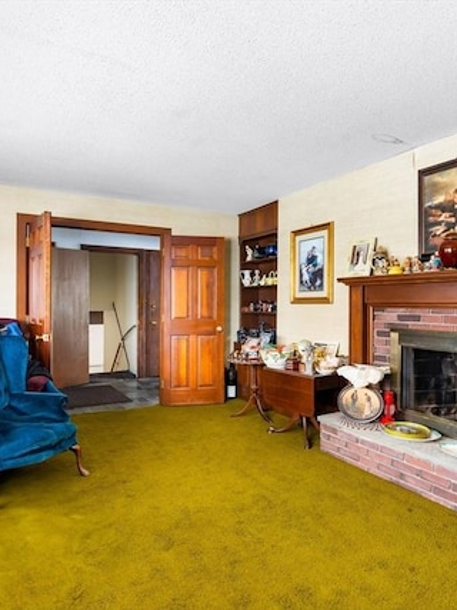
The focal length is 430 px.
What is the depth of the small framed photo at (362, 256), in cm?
371.3
